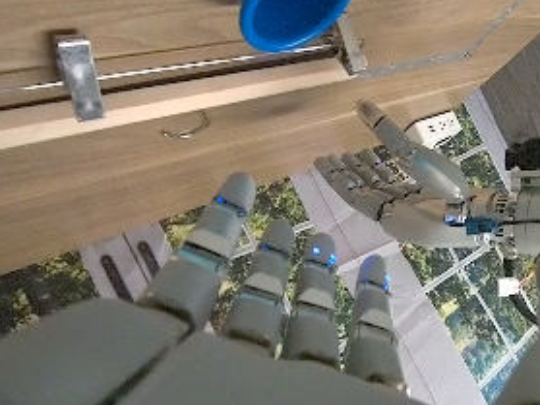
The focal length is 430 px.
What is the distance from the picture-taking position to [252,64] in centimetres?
42.4

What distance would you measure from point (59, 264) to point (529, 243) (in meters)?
0.549

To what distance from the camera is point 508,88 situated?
187.7cm

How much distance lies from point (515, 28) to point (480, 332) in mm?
518

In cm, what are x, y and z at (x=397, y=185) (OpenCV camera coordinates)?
(13.3, -1.7, 43.2)

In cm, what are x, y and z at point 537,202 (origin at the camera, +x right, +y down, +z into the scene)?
(22.1, -0.2, 32.1)

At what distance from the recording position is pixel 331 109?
605mm

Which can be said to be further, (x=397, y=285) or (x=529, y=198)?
(x=397, y=285)

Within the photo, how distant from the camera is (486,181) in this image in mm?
968

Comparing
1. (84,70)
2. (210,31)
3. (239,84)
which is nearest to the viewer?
(84,70)

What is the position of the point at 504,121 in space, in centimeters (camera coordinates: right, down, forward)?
(111.7, -37.0, 191.7)

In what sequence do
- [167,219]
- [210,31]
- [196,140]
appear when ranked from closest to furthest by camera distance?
[210,31]
[196,140]
[167,219]

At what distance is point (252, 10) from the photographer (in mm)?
281

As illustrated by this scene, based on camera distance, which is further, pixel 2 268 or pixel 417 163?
pixel 2 268

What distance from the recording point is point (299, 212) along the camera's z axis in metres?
0.760

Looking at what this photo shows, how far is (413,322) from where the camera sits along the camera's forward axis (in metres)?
0.739

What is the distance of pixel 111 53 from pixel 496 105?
2013mm

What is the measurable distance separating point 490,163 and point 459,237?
2.410 feet

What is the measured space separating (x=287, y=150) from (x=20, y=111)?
14.74 inches

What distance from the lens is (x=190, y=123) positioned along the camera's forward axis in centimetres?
47.0

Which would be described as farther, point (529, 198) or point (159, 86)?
point (159, 86)

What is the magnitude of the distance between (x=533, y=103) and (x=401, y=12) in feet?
5.628

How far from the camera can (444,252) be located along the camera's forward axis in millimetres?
838
